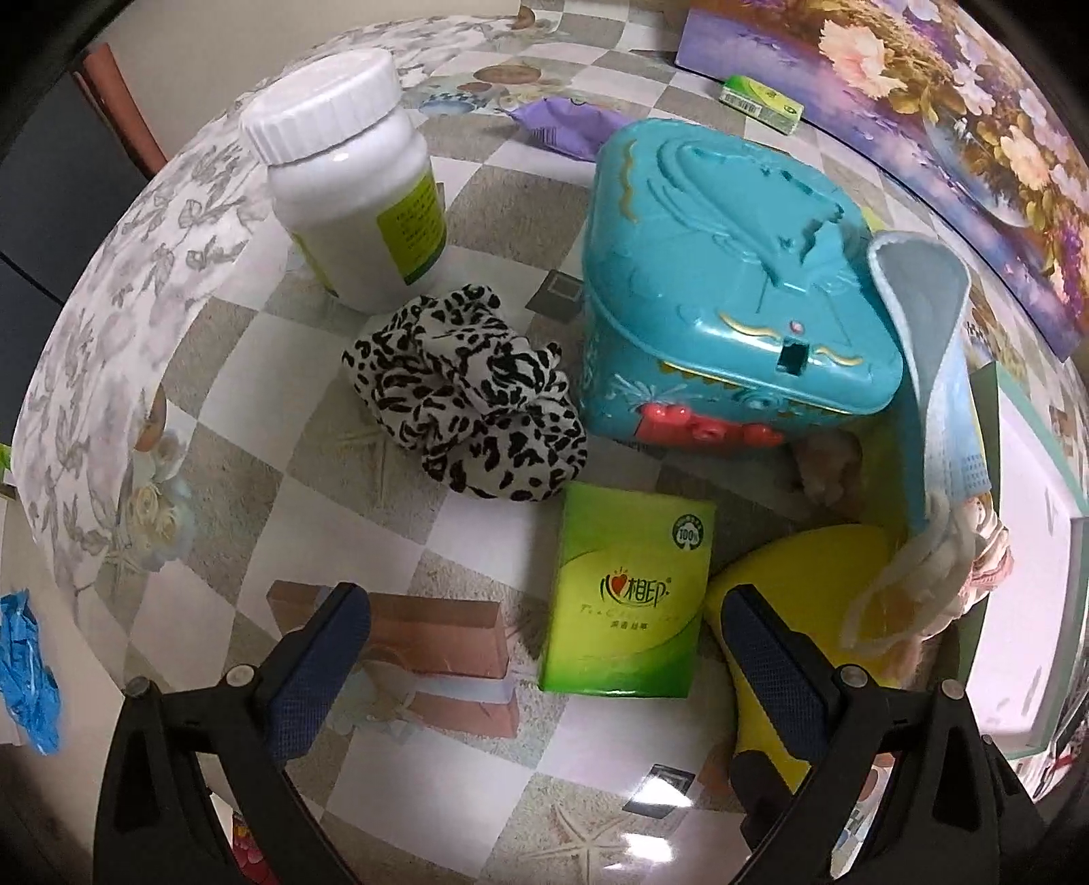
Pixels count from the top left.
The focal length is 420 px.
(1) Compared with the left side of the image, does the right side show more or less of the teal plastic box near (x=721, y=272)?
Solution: more
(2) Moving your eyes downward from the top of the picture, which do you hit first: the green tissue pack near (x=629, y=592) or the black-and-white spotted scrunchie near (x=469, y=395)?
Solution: the black-and-white spotted scrunchie
